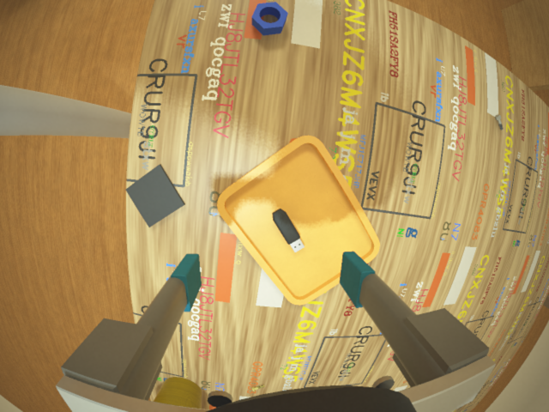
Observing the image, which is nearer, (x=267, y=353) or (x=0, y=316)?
(x=267, y=353)

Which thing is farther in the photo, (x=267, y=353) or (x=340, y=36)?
(x=267, y=353)

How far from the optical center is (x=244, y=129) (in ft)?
0.78

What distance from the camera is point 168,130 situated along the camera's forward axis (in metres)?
0.23

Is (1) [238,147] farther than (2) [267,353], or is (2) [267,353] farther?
(2) [267,353]

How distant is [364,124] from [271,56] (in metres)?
0.12

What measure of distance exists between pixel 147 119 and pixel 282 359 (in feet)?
1.14

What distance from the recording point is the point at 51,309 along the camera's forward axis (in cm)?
113.4

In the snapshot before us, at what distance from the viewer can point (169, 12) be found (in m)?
0.20

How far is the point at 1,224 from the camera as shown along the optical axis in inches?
38.20

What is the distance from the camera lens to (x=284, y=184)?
249mm

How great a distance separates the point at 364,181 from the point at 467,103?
0.650ft

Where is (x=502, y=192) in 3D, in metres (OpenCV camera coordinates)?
(0.365, -0.021, 0.281)

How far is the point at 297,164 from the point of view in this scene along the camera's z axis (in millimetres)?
246

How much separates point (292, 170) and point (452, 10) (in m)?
1.74

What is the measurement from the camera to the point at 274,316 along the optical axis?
287 millimetres

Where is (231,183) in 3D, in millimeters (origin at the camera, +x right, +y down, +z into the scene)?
(-44, -23, 248)
